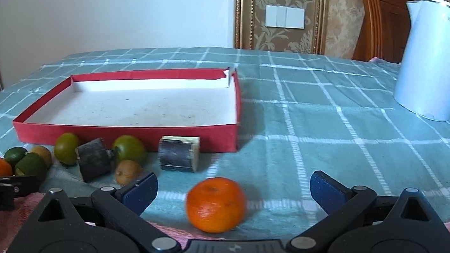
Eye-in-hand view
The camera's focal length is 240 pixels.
(1) To keep the white kettle in view, which half of the photo should you cover, the right or left?
Solution: left
(2) To guide a person at the camera from the orange at (216, 204) to the white kettle, do I say go left or right?
Solution: right
(3) If this photo were turned upside down, which would then appear higher in it: the white kettle or the orange at (216, 204)?
Solution: the orange
(4) Flicking between left and right images of a stereo camera here, which would appear to jump less: the white kettle or the orange at (216, 204)?
Solution: the white kettle
